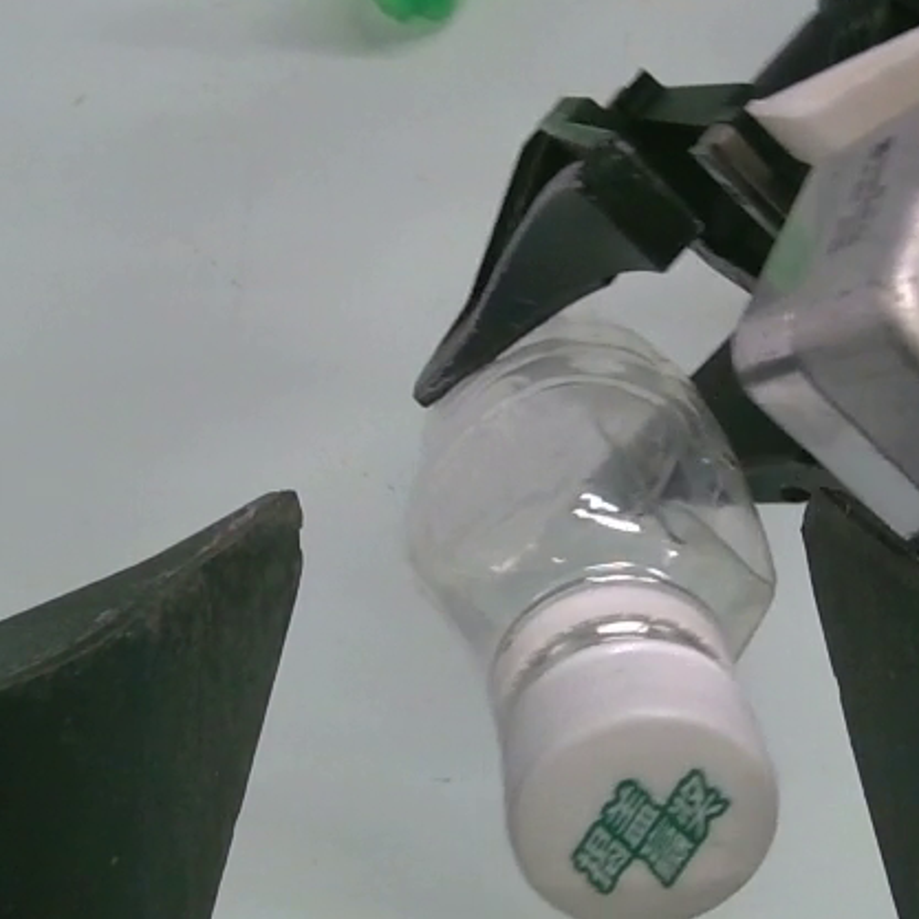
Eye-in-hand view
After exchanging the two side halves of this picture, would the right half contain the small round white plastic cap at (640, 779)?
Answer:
no
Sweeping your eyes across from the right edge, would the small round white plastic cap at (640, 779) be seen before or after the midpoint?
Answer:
before
